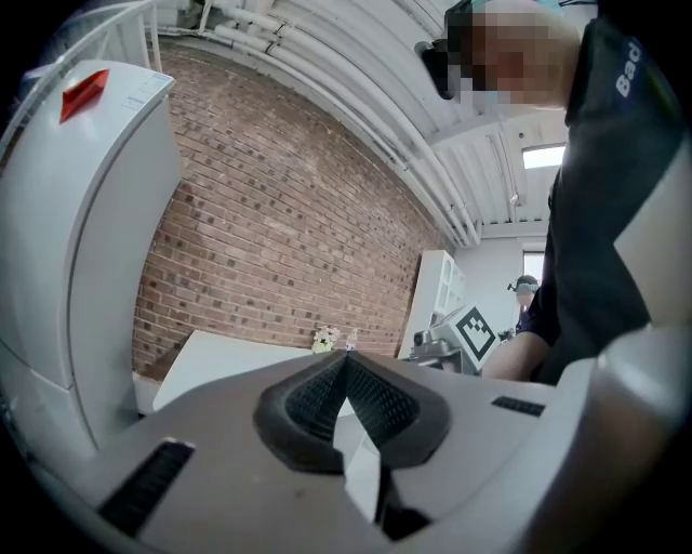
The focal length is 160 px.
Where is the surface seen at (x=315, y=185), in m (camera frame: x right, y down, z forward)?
(-0.219, -0.624, 1.065)

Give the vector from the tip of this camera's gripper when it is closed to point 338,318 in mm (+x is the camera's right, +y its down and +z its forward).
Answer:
(-63, 296, 1121)

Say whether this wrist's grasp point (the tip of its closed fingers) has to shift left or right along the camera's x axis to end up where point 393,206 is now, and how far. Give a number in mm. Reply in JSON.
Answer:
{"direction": "right", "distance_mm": 478}

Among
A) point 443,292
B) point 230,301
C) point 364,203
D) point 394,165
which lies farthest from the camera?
point 443,292

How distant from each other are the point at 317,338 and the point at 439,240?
2286 millimetres

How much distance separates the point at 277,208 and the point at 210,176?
0.438 meters

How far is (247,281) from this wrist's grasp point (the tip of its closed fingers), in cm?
92.3

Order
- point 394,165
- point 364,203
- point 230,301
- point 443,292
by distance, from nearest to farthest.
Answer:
point 230,301
point 364,203
point 394,165
point 443,292

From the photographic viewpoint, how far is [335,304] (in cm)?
120.7

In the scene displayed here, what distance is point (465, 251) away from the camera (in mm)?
2672

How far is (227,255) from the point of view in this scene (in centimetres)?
77.0

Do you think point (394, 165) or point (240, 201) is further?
point (394, 165)

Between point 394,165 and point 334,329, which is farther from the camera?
point 394,165

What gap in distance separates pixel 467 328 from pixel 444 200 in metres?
2.244

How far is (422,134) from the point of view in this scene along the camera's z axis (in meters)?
1.307

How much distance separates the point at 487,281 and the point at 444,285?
1.319 m

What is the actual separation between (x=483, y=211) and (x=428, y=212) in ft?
3.852

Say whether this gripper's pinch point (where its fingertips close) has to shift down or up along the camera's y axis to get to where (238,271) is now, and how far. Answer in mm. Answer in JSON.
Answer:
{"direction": "up", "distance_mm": 67}

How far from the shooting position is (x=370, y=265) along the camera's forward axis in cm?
141.4

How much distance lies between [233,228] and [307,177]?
603mm

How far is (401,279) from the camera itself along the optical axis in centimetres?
170.6

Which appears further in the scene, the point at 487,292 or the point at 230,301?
the point at 487,292

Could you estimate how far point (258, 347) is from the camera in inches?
32.54

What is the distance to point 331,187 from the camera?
1147 mm

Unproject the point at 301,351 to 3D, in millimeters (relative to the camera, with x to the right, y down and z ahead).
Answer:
(-298, 517, 1003)

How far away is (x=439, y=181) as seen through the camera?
1.678m

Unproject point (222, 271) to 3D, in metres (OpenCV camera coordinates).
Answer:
(-0.667, -0.013, 0.756)
